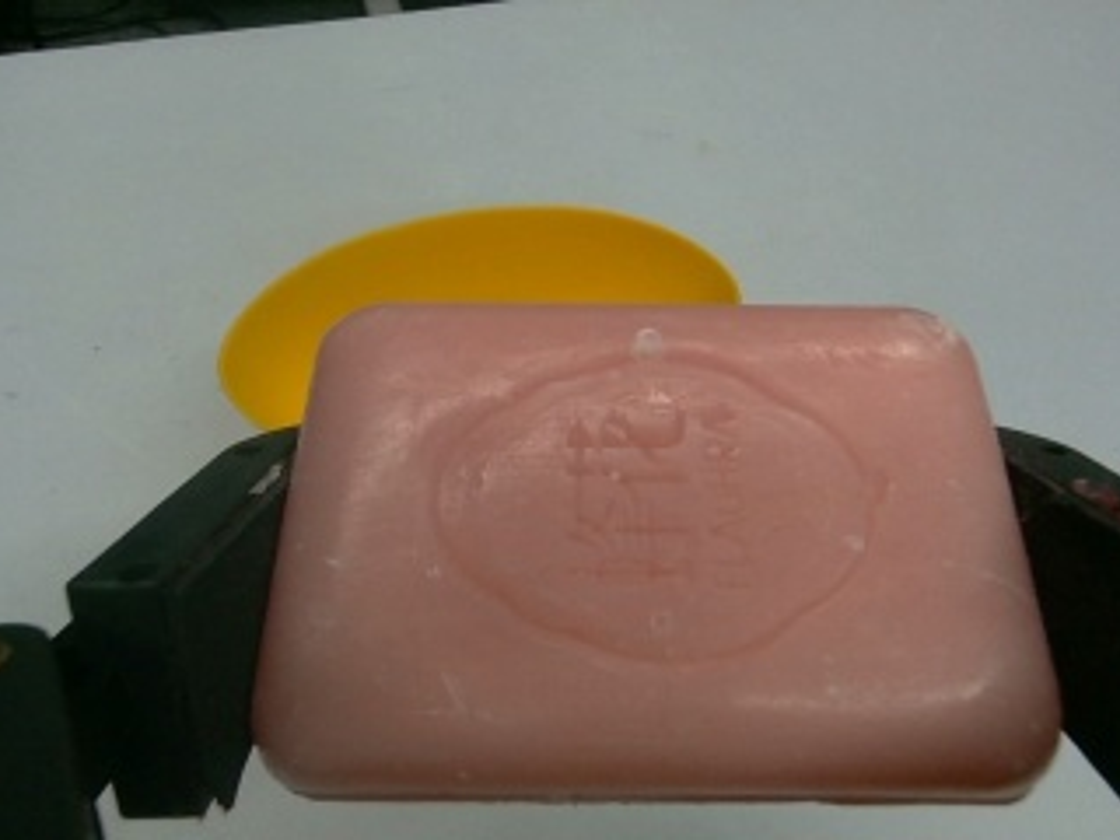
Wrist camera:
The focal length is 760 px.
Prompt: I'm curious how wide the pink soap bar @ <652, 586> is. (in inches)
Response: about 1.9 inches

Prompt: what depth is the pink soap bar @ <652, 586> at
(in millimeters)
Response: about 71 millimeters

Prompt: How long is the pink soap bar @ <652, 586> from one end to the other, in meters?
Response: about 0.073 meters

